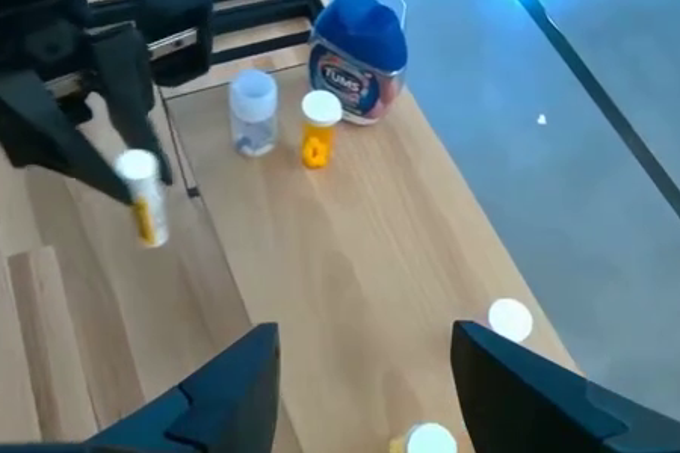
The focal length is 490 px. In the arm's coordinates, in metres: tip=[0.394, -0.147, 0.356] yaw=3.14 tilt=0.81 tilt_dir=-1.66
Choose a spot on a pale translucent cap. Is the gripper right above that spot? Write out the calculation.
Pale translucent cap: pixel (432, 446)
Where the gripper would land: (312, 438)
Offset right in the picture ≈ 0.058 m
Offset up in the picture ≈ -0.009 m
Picture right, in the arm's axes = (cos(yaw), sin(yaw)) = (cos(3.14), sin(3.14)) = (-1.000, 0.002)
Picture up, in the arm's axes = (-sin(yaw), cos(yaw)) = (-0.002, -1.000)
Move = offset right × picture right + offset up × picture up = 0.058 × (-1.000, 0.002) + (-0.009) × (-0.002, -1.000) = (-0.058, 0.009) m
Target = tip + move = (0.394, -0.147) + (-0.058, 0.009) = (0.336, -0.138) m
Length of the move = √((-0.058)² + 0.009²) = 0.059 m
Lined up (within 0.02 m)? 0.059 ≥ 0.02, so no
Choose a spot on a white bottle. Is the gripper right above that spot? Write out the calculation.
White bottle: pixel (138, 165)
Where the gripper would land: (312, 438)
Offset right in the picture ≈ -0.093 m
Offset up in the picture ≈ 0.110 m
Picture right, in the arm's axes = (cos(yaw), sin(yaw)) = (cos(3.14), sin(3.14)) = (-1.000, 0.002)
Picture up, in the arm's axes = (-sin(yaw), cos(yaw)) = (-0.002, -1.000)
Move = offset right × picture right + offset up × picture up = -0.093 × (-1.000, 0.002) + 0.110 × (-0.002, -1.000) = (0.093, -0.110) m
Target = tip + move = (0.394, -0.147) + (0.093, -0.110) = (0.487, -0.257) m
Length of the move = √(0.093² + (-0.110)²) = 0.144 m
Lined up (within 0.02 m)? 0.144 ≥ 0.02, so no
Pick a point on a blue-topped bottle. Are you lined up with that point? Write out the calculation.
Blue-topped bottle: pixel (358, 46)
Where the gripper would land: (312, 438)
Offset right in the picture ≈ 0.023 m
Offset up in the picture ≈ 0.244 m
Picture right, in the arm's axes = (cos(yaw), sin(yaw)) = (cos(3.14), sin(3.14)) = (-1.000, 0.002)
Picture up, in the arm's axes = (-sin(yaw), cos(yaw)) = (-0.002, -1.000)
Move = offset right × picture right + offset up × picture up = 0.023 × (-1.000, 0.002) + 0.244 × (-0.002, -1.000) = (-0.023, -0.244) m
Target = tip + move = (0.394, -0.147) + (-0.023, -0.244) = (0.371, -0.391) m
Length of the move = √((-0.023)² + (-0.244)²) = 0.245 m
Lined up (within 0.02 m)? 0.245 ≥ 0.02, so no
